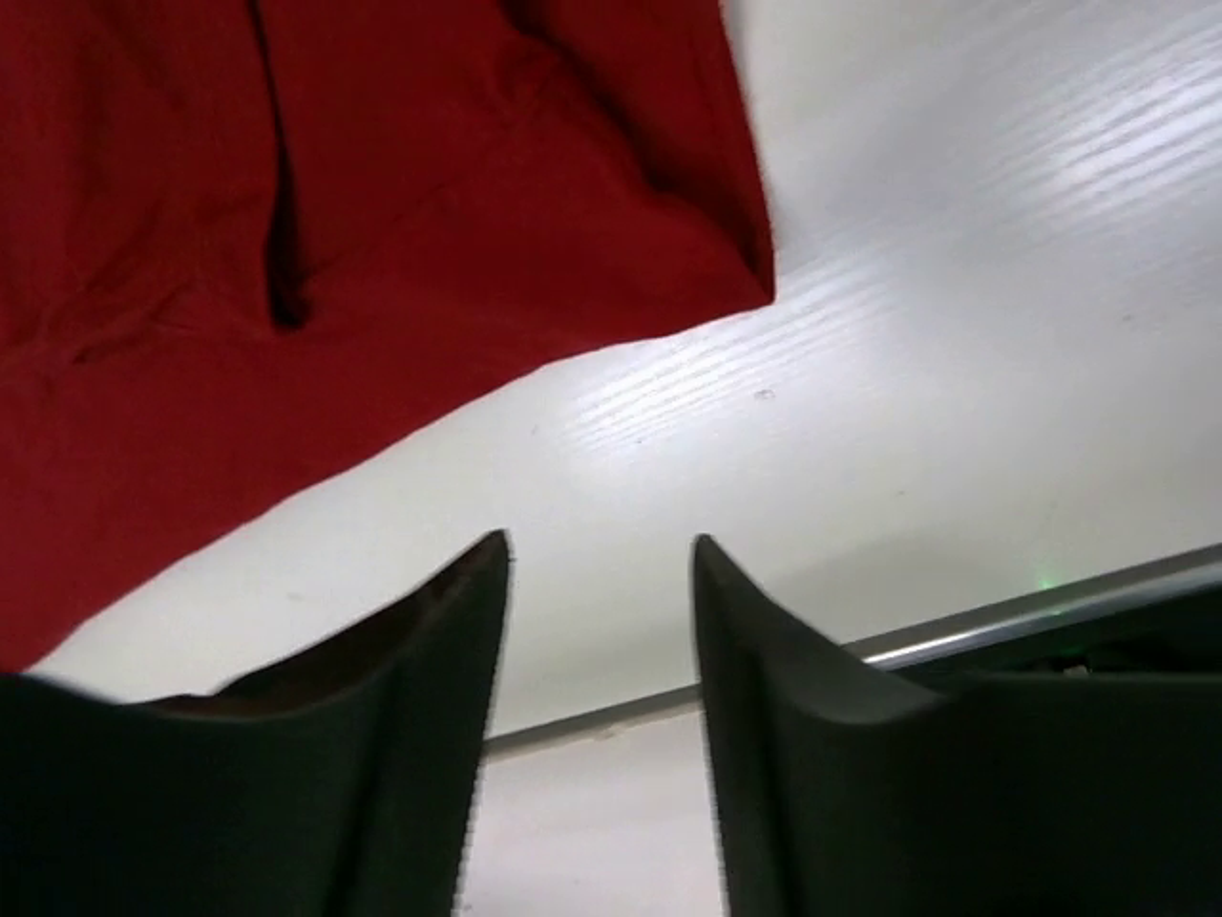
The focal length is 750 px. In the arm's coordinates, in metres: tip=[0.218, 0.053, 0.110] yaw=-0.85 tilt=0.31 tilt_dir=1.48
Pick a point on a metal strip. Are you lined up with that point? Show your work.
Metal strip: pixel (993, 619)
Spot straight below the gripper: (676, 338)
Offset right in the image ≈ 0.121 m
Offset up in the image ≈ -0.112 m
Image right, in the arm's axes = (cos(yaw), sin(yaw)) = (cos(-0.85), sin(-0.85)) = (0.660, -0.751)
Image up, in the arm's axes = (-sin(yaw), cos(yaw)) = (0.751, 0.660)
Move = offset right × image right + offset up × image up = 0.121 × (0.660, -0.751) + (-0.112) × (0.751, 0.660) = (-0.004, -0.165) m
New position = tip + move = (0.218, 0.053) + (-0.004, -0.165) = (0.214, -0.112) m
Distance to move = √((-0.004)² + (-0.165)²) = 0.165 m
Lined up (within 0.02 m)? 0.165 ≥ 0.02, so no
